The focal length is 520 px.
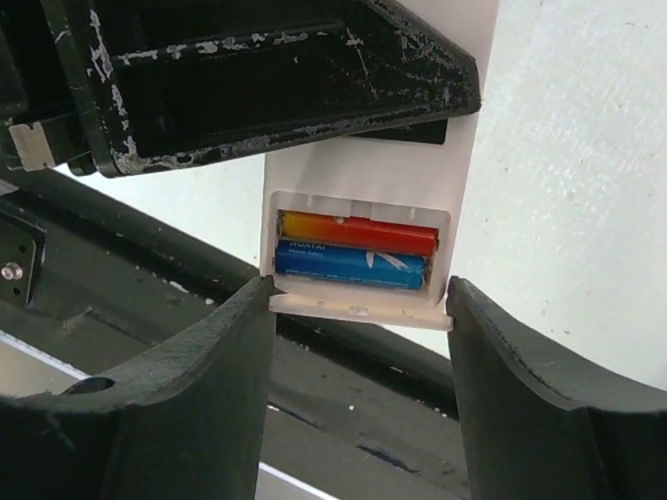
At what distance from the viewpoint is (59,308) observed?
42.0 cm

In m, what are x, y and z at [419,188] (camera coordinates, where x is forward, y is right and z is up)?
(0.133, 0.022, 0.016)

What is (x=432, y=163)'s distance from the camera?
0.131 meters

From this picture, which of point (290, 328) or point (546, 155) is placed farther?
point (290, 328)

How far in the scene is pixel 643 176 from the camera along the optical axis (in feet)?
0.913

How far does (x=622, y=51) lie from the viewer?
258 mm

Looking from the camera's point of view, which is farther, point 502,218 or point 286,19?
point 502,218

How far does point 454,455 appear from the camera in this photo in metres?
0.382

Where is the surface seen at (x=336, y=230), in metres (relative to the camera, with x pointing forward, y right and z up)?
(0.140, 0.001, 0.005)

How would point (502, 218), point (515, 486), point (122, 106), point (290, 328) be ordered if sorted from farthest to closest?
point (290, 328)
point (502, 218)
point (122, 106)
point (515, 486)

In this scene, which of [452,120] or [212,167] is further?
[212,167]

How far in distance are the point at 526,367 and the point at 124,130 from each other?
91 millimetres

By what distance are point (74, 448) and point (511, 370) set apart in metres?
0.063

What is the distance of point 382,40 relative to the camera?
11.4 centimetres

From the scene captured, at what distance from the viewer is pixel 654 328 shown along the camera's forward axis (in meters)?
0.309

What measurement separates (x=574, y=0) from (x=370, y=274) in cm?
20.8

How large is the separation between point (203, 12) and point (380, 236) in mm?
68

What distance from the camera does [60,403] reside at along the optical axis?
6.6 centimetres

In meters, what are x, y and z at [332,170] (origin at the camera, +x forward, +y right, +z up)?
(0.134, 0.000, 0.021)

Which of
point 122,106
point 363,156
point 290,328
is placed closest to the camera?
point 122,106

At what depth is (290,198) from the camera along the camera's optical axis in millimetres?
138

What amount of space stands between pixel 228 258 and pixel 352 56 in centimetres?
27.4

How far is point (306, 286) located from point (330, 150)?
38 mm
